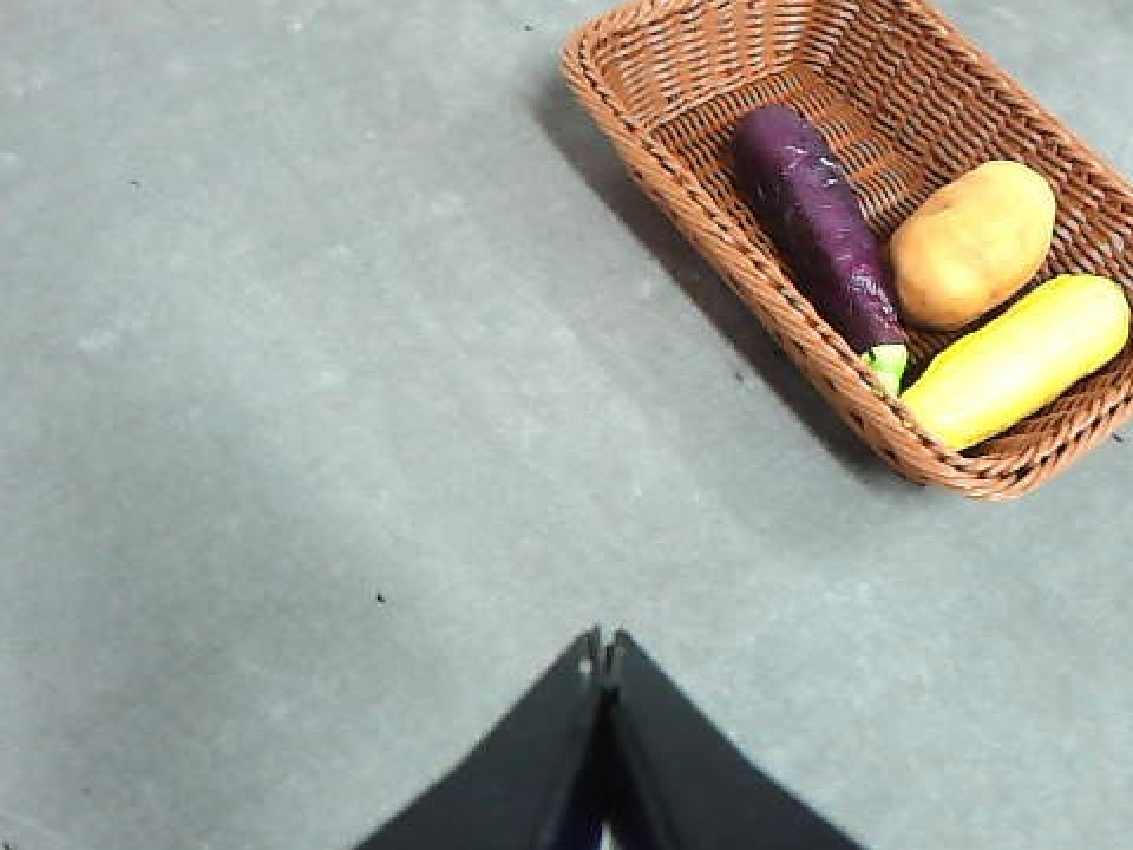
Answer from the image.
**Question:** Set the gripper width for the potato at (976, 237): how wide is it?
**Answer:** 0.081 meters

**Question:** Identify whichever of the wicker basket at (808, 24) and the eggplant at (791, 182) lies farther from the camera.
**Answer:** The wicker basket

**Question:** What is the distance between the camera and the potato at (976, 237)?
**Answer:** 0.465 meters

